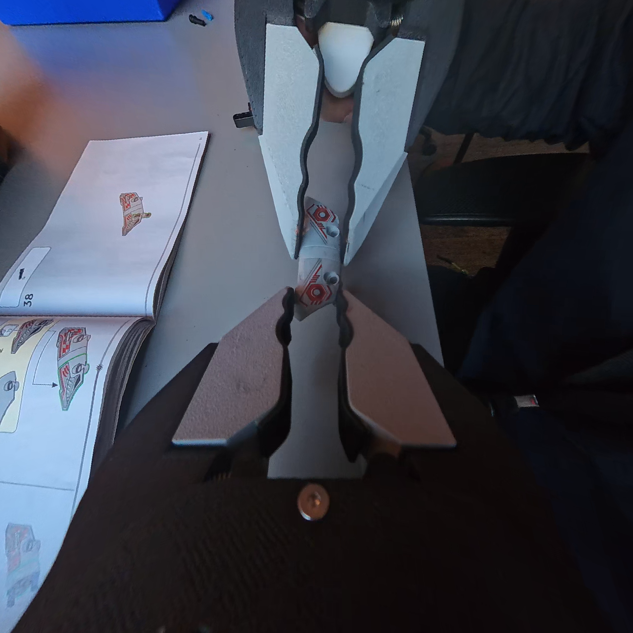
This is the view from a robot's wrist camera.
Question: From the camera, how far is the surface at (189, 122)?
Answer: The surface at (189, 122) has a depth from the camera of 26.9 cm.

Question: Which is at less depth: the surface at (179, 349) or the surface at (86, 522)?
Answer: Of the surface at (86, 522) and the surface at (179, 349), the one nearer the lens is the surface at (86, 522).

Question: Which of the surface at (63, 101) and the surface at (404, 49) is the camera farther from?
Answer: Between the surface at (404, 49) and the surface at (63, 101), the one that lies farther from the camera is the surface at (63, 101).

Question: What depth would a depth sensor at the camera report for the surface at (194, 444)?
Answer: The z-distance from the camera to the surface at (194, 444) is 6.3 cm.

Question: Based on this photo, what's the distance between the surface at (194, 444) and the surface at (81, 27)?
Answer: Between the surface at (194, 444) and the surface at (81, 27), the distance is 60.7 cm.

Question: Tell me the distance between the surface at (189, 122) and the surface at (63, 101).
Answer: In the real scene, the surface at (189, 122) and the surface at (63, 101) are separated by 17.1 cm, point to point.

